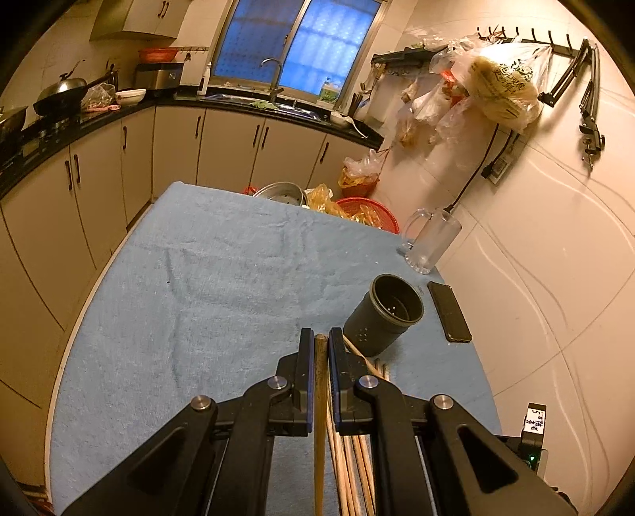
How far from the camera would you say the spot at (176, 394) is?
A: 5.5 cm B: 21.3 cm C: 10.8 cm
B: 21.3 cm
How far from the camera would you say the spot at (198, 248) is?
A: 66.9 cm B: 37.3 cm
B: 37.3 cm
How far from the camera would you say the spot at (161, 95) is?
A: 95.0 cm B: 202.0 cm
A: 95.0 cm
How far from the camera would you say the spot at (160, 208) is?
A: 28.8 cm B: 40.4 cm
B: 40.4 cm
How far from the camera would you say the spot at (362, 68) is?
A: 70.1 cm B: 491.6 cm C: 256.8 cm D: 134.2 cm
D: 134.2 cm
How far from the camera would you say the spot at (372, 201) is?
A: 100.1 cm B: 169.2 cm
A: 100.1 cm
